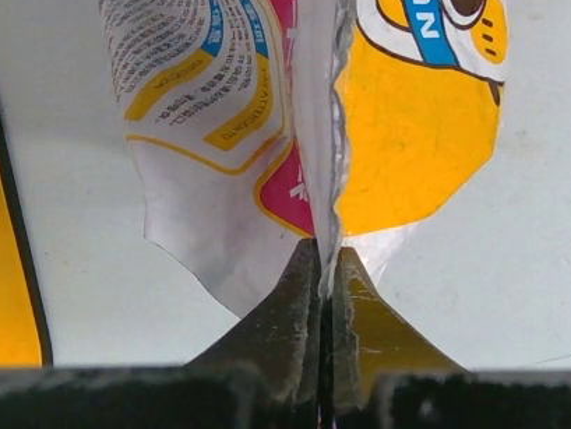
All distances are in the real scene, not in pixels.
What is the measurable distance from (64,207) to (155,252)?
0.071m

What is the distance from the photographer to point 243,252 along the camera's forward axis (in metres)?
0.157

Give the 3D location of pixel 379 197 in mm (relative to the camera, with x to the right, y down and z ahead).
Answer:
(25, -5, 158)

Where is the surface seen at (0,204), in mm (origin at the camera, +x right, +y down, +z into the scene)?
(-194, -7, 429)

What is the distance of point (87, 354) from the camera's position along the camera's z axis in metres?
0.456

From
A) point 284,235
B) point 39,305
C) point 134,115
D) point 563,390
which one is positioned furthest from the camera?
point 39,305

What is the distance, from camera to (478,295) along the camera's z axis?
380 mm

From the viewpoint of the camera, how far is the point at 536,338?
37.9 cm

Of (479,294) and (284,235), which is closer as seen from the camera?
(284,235)

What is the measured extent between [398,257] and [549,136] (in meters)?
0.120

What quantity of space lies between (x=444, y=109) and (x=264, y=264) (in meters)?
0.069

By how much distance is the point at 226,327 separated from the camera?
425 mm

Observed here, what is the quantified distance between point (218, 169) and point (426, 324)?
266 millimetres

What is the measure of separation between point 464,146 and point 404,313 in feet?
0.779

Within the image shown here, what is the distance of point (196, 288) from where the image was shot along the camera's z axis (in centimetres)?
42.2

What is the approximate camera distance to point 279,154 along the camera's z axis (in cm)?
16.1

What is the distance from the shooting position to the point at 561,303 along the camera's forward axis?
369 mm

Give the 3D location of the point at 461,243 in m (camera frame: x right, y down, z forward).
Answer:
(0.112, 0.019, 0.374)

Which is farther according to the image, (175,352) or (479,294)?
(175,352)

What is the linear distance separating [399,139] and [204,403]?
133mm

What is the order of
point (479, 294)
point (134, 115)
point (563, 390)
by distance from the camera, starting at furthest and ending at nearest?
point (479, 294) → point (134, 115) → point (563, 390)

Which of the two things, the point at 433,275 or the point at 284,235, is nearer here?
the point at 284,235

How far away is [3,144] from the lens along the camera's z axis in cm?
42.5
